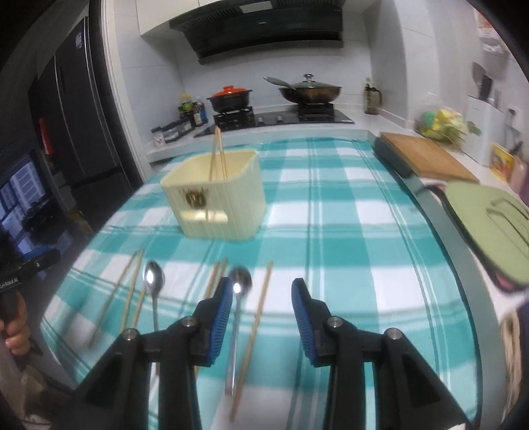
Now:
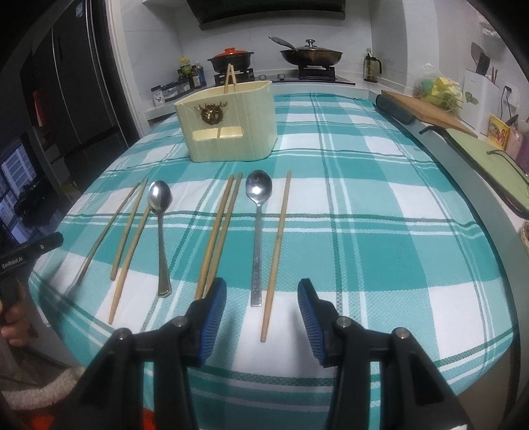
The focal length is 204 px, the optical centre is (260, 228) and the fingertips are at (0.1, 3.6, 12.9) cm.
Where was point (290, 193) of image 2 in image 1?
[268, 289]
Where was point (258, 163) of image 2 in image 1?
[242, 249]
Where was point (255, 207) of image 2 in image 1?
[235, 303]
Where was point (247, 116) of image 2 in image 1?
[229, 204]
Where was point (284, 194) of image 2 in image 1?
[262, 291]
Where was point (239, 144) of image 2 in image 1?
[224, 228]
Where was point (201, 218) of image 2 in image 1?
[189, 309]
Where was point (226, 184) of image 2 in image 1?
[212, 272]
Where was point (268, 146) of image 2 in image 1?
[255, 224]
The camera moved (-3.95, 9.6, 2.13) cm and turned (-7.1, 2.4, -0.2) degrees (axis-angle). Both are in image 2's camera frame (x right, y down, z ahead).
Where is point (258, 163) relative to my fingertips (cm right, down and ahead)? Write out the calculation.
In image 1: (242, 249)
Lens distortion: small
Corrected for the turn = (242, 249) rotated by (7.1, -2.4, 0.2) degrees = (233, 224)
Disparity in y = 224 − 163 = 61 px
Pixels from centre = 224 − 228 = -4 px
Depth = (focal length × move down − pixels from centre × move ahead) / disparity = (204 × 9.6 − (-4) × 2.13) / 61 = (1958.4 − (-8.52)) / 61 = 1966.92 / 61 = 32.2 cm
Right of the camera ≈ -0.5 cm
Down from the camera ≈ -10.6 cm
Offset = (right, down, depth) − fingertips = (-0.5, -10.6, 32.2) − (0.1, 3.6, 12.9) = (-0.6, -14.2, 19.3) cm
Between the fingers? no
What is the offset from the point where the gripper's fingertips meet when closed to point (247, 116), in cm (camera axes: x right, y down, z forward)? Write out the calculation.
In image 1: (229, 204)
Lens distortion: too large to triangulate
Depth by eye ≈ 27.7 cm
Right of the camera ≈ -2.0 cm
Down from the camera ≈ -17.1 cm
Offset = (right, down, depth) − fingertips = (-2.0, -17.1, 27.7) − (0.1, 3.6, 12.9) = (-2.1, -20.7, 14.8) cm
Between the fingers? no
